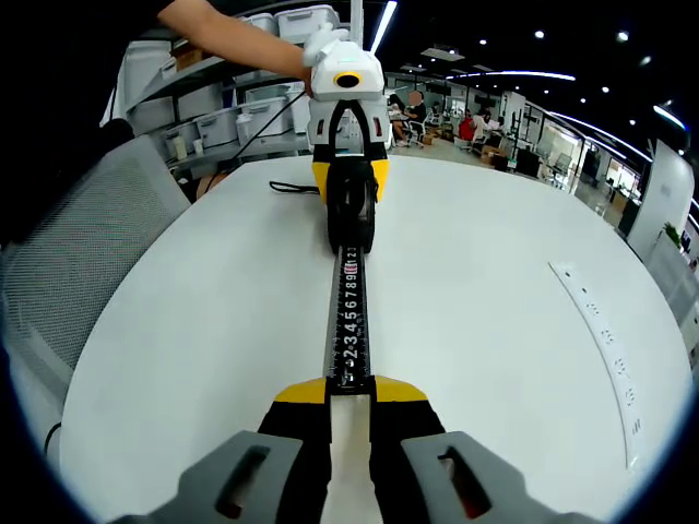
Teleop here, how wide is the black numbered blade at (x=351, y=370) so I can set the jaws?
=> 2.2 centimeters
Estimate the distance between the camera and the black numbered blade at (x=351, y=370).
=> 12.6 centimeters
